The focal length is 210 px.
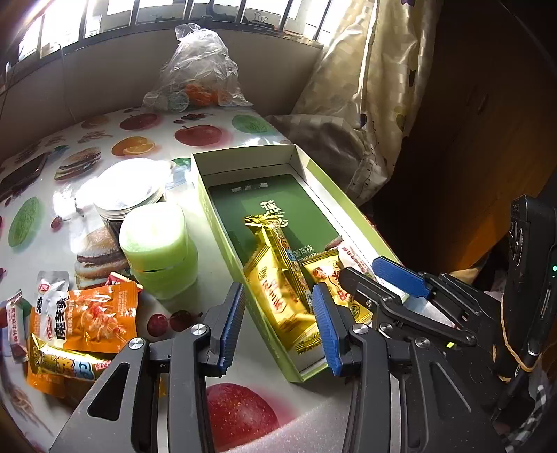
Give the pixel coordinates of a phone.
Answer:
(21, 174)

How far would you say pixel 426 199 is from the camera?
0.672 m

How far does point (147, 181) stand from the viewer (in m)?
0.150

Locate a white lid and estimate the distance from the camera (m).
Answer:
(129, 188), 0.141 m

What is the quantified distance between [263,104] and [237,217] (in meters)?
0.544

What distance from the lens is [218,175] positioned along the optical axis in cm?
24.8

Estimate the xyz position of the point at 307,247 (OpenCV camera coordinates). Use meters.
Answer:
(0.032, 0.014, 0.222)

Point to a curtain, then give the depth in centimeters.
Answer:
(366, 87), 44.6 centimeters

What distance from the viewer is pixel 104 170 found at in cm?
22.3

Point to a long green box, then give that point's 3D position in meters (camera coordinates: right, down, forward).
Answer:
[223,240], at (-0.043, 0.005, 0.170)

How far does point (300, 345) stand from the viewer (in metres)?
0.144

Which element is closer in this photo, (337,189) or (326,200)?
(337,189)

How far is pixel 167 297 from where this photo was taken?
149mm

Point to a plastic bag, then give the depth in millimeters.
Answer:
(198,70), 311 millimeters

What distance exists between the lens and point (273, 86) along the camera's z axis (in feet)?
1.838

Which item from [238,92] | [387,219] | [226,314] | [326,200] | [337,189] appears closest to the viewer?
[226,314]

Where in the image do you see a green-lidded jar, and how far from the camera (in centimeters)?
[157,247], 11.4 centimeters

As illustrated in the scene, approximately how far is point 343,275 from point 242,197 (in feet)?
0.482

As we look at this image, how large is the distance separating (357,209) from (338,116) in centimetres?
49.5

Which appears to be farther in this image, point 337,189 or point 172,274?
point 337,189

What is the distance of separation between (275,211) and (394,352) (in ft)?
0.645

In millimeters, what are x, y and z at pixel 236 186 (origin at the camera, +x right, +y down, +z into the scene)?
(-48, -57, 253)

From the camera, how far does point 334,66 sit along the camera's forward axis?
1.670ft
